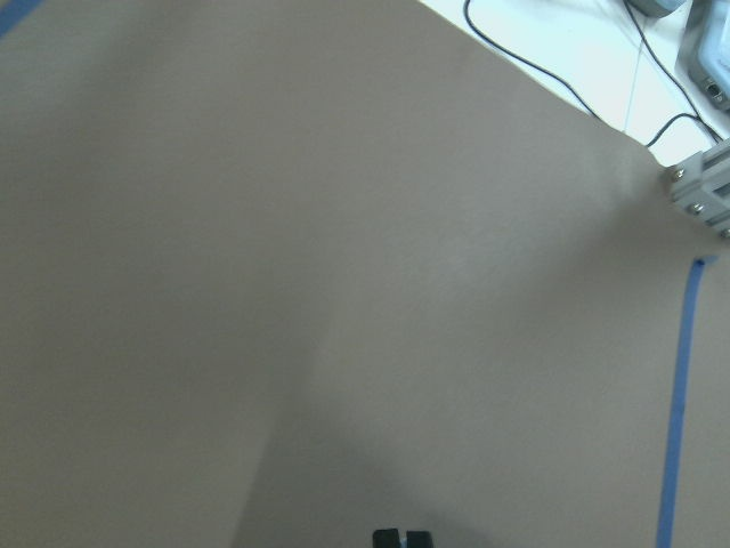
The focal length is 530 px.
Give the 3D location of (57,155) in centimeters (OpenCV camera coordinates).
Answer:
(-13.0, -5.1, 22.4)

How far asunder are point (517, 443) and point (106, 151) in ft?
0.77

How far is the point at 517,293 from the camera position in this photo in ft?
0.95

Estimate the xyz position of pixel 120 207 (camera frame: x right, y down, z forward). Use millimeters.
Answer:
(-105, -30, 226)

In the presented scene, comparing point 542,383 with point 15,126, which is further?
point 542,383

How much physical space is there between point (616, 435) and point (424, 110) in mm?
208

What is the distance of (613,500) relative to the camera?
0.881 feet

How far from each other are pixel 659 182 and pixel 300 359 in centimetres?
28.4

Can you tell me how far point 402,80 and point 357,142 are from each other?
0.06m

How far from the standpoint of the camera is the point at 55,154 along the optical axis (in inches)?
8.79

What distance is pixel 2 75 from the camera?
226 millimetres

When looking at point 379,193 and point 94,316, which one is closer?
point 94,316

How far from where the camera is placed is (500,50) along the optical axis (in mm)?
516

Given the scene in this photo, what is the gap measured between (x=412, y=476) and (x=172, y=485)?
0.10 meters

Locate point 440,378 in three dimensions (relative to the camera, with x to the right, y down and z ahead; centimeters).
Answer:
(3.6, 4.9, 25.6)

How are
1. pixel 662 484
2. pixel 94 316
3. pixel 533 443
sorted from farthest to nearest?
1. pixel 662 484
2. pixel 533 443
3. pixel 94 316

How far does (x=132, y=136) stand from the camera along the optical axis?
0.783 ft

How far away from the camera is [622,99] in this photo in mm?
562

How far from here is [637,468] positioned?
28.1 cm

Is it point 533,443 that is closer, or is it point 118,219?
point 118,219

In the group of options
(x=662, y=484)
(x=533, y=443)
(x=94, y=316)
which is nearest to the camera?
(x=94, y=316)

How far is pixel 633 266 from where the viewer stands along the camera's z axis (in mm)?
329

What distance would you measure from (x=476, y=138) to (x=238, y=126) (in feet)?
0.46
